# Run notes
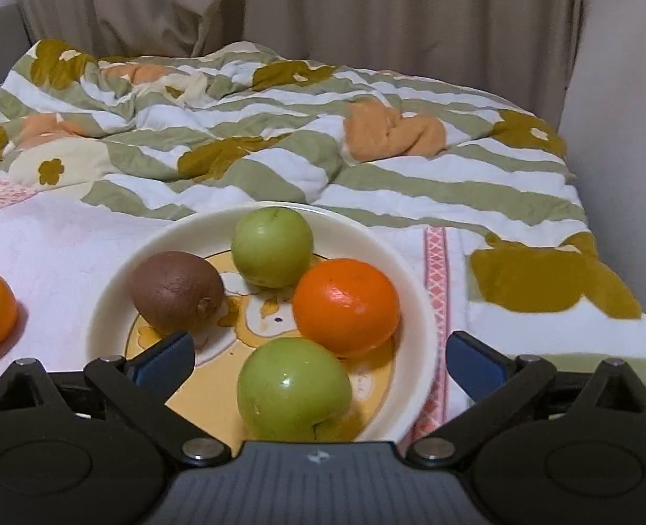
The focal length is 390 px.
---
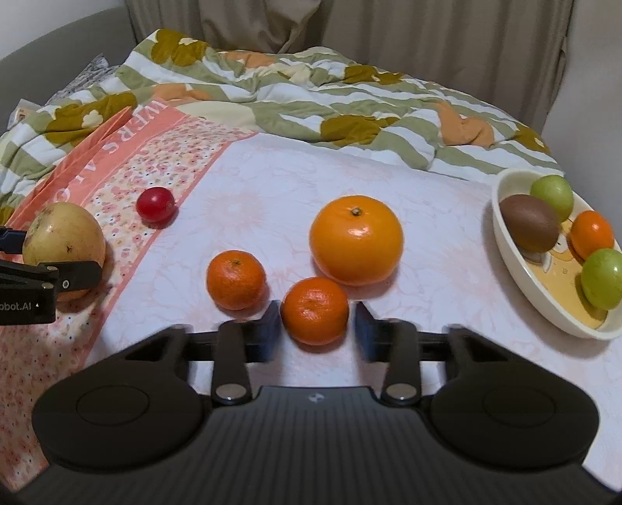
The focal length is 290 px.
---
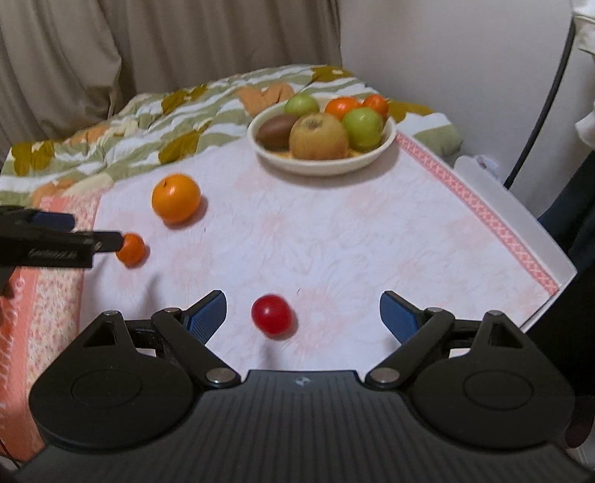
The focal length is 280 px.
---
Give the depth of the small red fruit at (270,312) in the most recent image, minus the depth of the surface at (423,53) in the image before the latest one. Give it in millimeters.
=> -841
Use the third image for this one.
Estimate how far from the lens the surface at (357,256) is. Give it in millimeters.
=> 255
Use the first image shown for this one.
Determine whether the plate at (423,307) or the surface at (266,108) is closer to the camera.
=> plate at (423,307)
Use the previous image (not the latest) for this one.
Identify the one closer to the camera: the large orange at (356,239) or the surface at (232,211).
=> large orange at (356,239)
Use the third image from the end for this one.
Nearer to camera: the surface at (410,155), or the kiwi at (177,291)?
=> kiwi at (177,291)
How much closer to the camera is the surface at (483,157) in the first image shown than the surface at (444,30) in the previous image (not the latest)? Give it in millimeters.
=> 191
